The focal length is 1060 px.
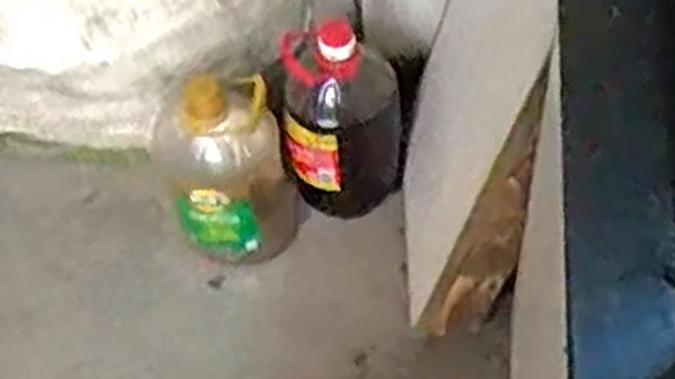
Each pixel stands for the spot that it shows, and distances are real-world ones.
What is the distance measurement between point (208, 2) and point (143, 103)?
9.47 inches

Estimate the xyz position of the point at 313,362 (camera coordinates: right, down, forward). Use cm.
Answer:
(-3.2, 24.4, 150.0)

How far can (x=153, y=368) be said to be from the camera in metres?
1.532

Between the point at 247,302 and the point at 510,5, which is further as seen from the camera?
the point at 247,302

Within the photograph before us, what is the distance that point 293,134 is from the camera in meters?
1.461

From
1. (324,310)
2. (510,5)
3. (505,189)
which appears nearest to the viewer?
(505,189)

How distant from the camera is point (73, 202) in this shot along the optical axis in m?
1.648

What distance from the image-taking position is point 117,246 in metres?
1.590

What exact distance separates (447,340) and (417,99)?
1.185 ft

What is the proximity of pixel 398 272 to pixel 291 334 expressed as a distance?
18.0 cm

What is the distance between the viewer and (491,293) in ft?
4.556

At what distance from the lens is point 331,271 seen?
1565 mm

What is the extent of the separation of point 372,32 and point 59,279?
1.910ft

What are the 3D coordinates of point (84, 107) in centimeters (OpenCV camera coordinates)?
(-36.3, -11.8, 155.0)

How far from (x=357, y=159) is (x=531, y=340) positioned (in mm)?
392

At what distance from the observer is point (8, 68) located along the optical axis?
57.15 inches

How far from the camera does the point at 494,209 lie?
124.0 centimetres

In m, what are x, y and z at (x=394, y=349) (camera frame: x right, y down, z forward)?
(0.080, 0.225, 1.484)

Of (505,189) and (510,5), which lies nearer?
(505,189)

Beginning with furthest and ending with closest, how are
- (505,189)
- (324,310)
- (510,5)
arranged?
(324,310), (510,5), (505,189)

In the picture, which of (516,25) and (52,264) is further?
(52,264)

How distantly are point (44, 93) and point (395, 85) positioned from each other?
49.4 centimetres

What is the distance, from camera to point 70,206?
164.7 cm
